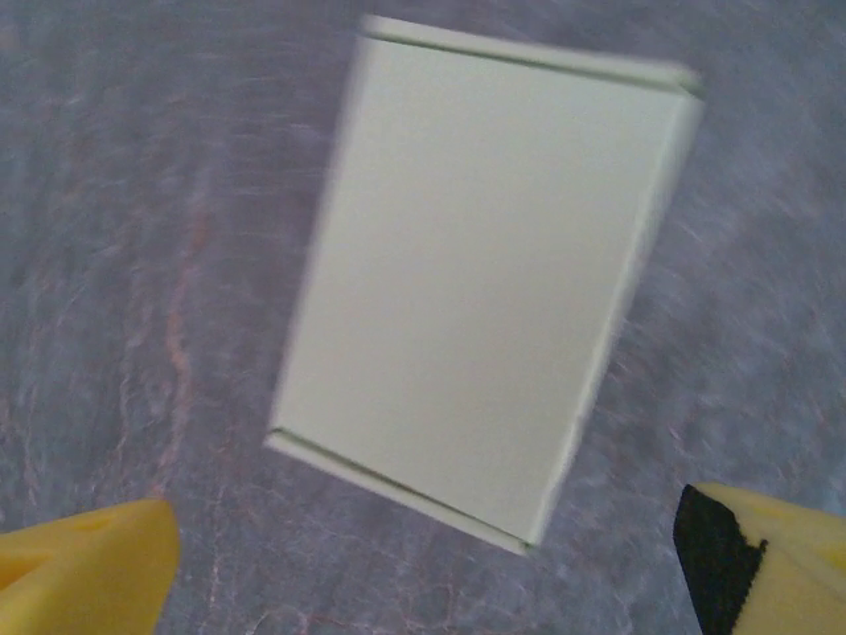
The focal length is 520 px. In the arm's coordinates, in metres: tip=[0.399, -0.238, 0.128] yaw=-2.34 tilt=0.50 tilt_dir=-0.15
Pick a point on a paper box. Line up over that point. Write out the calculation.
Paper box: at (483, 278)
Where the gripper would land: (496, 418)
Error right in the picture ≈ -0.004 m
Error up in the picture ≈ 0.043 m
Picture right, in the arm's axes = (cos(yaw), sin(yaw)) = (cos(-2.34), sin(-2.34)) = (-0.696, -0.718)
Picture up, in the arm's axes = (-sin(yaw), cos(yaw)) = (0.718, -0.696)
Move = error right × picture right + error up × picture up = -0.004 × (-0.696, -0.718) + 0.043 × (0.718, -0.696) = (0.034, -0.027) m
Goal = tip + move = (0.399, -0.238) + (0.034, -0.027) = (0.433, -0.265) m
Length of the move = √(0.034² + (-0.027)²) = 0.043 m
Lined up before moving (within 0.02 m)? 0.043 ≥ 0.02, so no
